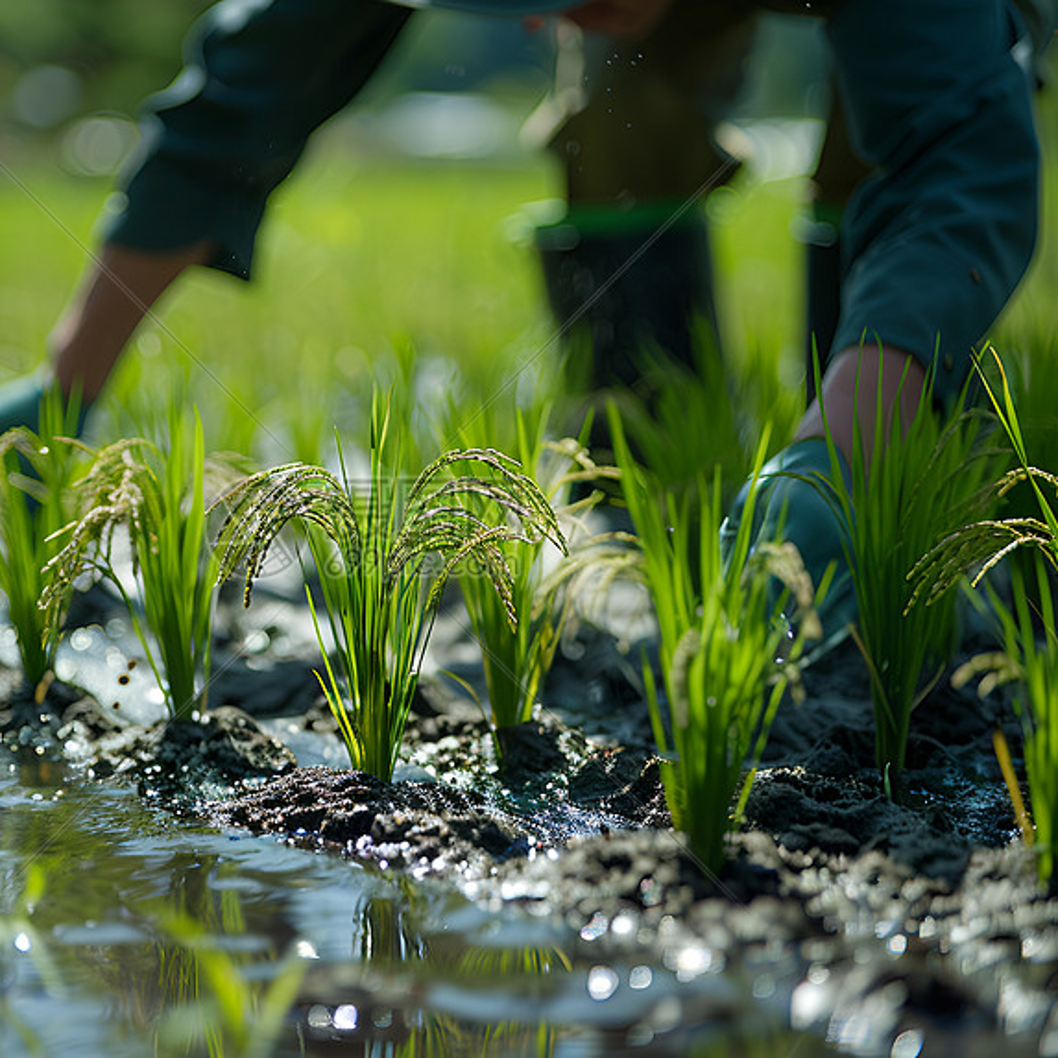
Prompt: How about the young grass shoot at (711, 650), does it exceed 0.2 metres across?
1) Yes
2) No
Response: 2

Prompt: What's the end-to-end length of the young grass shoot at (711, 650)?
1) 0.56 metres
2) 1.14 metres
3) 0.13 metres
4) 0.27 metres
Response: 4

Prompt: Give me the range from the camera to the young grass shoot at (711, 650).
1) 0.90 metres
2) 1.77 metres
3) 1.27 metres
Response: 3

